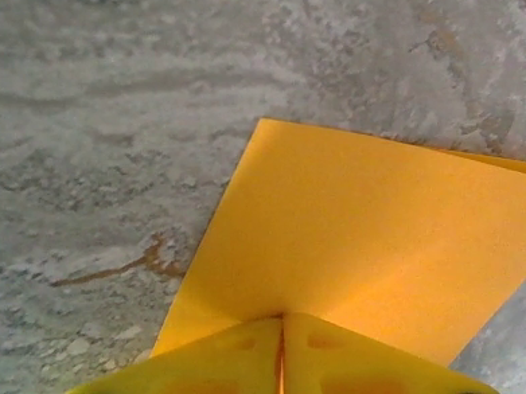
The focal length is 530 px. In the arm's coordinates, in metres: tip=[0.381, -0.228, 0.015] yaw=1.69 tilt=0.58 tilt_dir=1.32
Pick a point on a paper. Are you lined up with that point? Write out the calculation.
Paper: pixel (370, 238)
Spot straight below the gripper: (273, 339)
Gap right in the image ≈ 0.019 m
Gap up in the image ≈ 0.016 m
Image right, in the arm's axes = (cos(yaw), sin(yaw)) = (cos(1.69), sin(1.69)) = (-0.119, 0.993)
Image up, in the arm's axes = (-sin(yaw), cos(yaw)) = (-0.993, -0.119)
Move = gap right * image right + gap up * image up = 0.019 * (-0.119, 0.993) + 0.016 * (-0.993, -0.119) = (-0.018, 0.017) m
Goal = tip + move = (0.381, -0.228) + (-0.018, 0.017) = (0.363, -0.211) m
Distance to move = sqrt((-0.018)^2 + 0.017^2) = 0.025 m
Lined up (within 0.02 m)? 0.025 >= 0.02, so no
